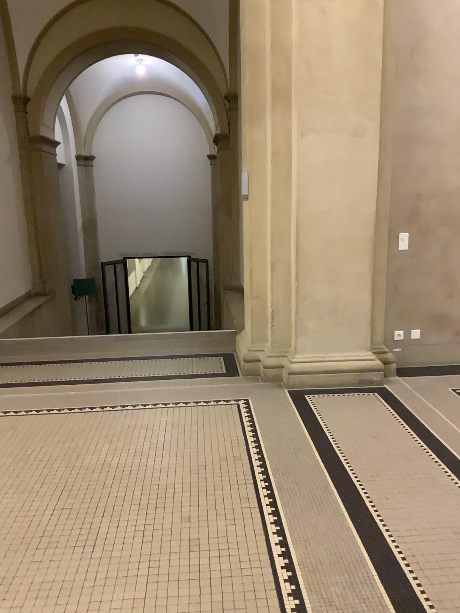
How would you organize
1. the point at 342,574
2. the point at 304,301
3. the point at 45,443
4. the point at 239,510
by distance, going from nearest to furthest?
the point at 342,574
the point at 239,510
the point at 45,443
the point at 304,301

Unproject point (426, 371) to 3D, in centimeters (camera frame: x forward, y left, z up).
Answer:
(469, -182, -66)

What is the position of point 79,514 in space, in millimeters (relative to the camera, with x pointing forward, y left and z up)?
(2600, 764, -1097)

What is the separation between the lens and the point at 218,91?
16.0ft

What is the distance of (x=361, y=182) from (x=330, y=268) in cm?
73

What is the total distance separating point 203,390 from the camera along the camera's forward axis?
4270 mm

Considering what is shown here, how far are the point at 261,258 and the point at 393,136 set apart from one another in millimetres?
1523

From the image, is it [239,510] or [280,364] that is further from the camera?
[280,364]

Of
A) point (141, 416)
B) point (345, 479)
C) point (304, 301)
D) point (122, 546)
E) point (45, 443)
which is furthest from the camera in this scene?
point (304, 301)

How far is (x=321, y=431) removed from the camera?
137 inches

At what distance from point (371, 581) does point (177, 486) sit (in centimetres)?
115

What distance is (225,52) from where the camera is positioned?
15.3 feet

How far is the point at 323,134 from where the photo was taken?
3951 millimetres

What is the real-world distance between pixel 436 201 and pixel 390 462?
248 centimetres

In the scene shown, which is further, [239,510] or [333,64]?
[333,64]

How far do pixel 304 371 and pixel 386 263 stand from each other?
3.86 ft

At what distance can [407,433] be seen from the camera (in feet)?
11.1

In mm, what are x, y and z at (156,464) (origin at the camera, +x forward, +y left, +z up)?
(3082, 443, -996)

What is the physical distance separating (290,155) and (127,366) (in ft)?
7.80

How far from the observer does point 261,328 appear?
15.0ft

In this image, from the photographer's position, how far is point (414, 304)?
4.69 metres

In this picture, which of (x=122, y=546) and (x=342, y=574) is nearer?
(x=342, y=574)

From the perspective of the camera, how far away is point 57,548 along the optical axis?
236 cm
